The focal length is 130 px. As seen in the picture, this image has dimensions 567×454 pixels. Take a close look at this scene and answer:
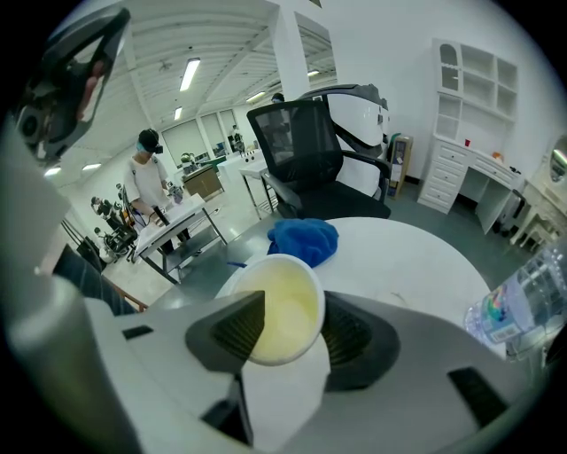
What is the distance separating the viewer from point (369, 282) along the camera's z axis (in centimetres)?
17.2

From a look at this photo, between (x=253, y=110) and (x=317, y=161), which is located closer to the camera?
(x=253, y=110)

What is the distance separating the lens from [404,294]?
0.14 meters

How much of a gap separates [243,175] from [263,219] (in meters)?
0.58

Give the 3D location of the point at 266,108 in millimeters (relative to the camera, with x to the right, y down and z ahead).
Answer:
(-120, -603, 552)

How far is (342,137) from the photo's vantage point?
72.0cm

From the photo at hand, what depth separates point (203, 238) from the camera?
1164mm

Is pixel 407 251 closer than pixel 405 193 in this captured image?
Yes

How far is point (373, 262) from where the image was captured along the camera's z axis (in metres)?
0.19

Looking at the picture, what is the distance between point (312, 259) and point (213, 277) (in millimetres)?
1241

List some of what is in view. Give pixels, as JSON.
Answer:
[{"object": "yellow cup", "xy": [275, 310]}]

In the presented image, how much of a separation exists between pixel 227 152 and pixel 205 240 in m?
5.47

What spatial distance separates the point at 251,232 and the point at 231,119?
569.2cm

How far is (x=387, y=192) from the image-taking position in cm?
130.2

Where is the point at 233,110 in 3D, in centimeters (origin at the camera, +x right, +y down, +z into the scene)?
(-227.8, -468.6, 418.4)

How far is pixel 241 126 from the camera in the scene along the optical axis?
472.5 centimetres

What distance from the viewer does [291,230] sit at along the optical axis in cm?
22.1

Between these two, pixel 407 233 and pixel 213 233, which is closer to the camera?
pixel 407 233
